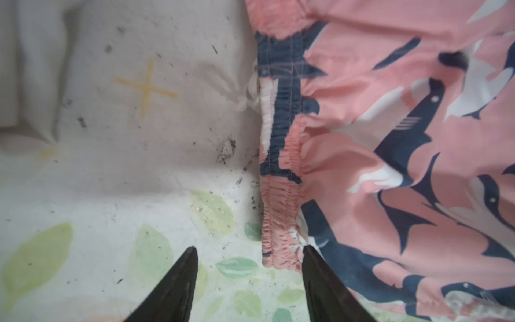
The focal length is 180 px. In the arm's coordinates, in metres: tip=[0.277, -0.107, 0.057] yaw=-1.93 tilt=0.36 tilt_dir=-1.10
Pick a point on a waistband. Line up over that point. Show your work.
Waistband: at (279, 217)
Where the gripper would land: (234, 212)
Gap right in the image ≈ 0.028 m
Gap up in the image ≈ 0.004 m
Image right, in the arm's axes = (cos(yaw), sin(yaw)) = (cos(-1.93), sin(-1.93)) = (-0.352, -0.936)
Image up, in the arm's axes = (-sin(yaw), cos(yaw)) = (0.936, -0.352)
Move = gap right × image right + gap up × image up = 0.028 × (-0.352, -0.936) + 0.004 × (0.936, -0.352) = (-0.006, -0.028) m
Target = tip + move = (0.277, -0.107) + (-0.006, -0.028) = (0.271, -0.135) m
Length of the move = √((-0.006)² + (-0.028)²) = 0.029 m
Lined up before moving (within 0.02 m)? 0.029 ≥ 0.02, so no
